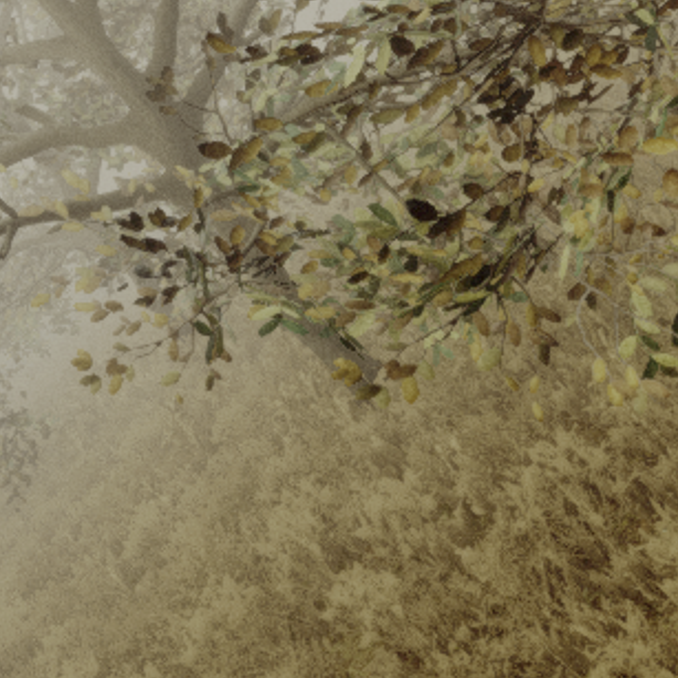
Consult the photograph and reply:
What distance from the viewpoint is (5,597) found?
29.8 ft

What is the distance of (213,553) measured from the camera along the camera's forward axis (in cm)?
637

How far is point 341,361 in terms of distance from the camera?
3099 millimetres

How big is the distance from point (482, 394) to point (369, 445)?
1.03 m

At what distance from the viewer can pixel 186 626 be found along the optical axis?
5676 millimetres

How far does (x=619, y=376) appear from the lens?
453 centimetres

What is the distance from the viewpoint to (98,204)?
5.59 metres

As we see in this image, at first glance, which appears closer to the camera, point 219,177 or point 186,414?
point 219,177

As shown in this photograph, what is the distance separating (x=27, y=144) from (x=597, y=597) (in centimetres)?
524

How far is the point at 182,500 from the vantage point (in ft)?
26.7

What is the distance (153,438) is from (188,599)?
418 centimetres

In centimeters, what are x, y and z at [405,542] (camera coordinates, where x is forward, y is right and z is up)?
(558, 45, -140)

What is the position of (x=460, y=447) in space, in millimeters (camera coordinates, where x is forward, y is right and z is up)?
(5518, 860, -726)

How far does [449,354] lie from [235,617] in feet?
8.16

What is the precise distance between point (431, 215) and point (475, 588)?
2.43m

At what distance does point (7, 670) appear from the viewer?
840 centimetres

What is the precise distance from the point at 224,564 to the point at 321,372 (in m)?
1.94

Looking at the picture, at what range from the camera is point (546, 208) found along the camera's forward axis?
3.20m

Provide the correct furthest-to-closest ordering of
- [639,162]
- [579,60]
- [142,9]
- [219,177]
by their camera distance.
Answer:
1. [142,9]
2. [639,162]
3. [219,177]
4. [579,60]

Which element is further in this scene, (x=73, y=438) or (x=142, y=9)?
(x=73, y=438)

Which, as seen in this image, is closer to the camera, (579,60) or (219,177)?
(579,60)

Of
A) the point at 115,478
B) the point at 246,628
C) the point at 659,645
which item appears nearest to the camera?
the point at 659,645

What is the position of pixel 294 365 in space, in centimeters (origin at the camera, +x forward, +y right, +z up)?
(904, -58, -26)
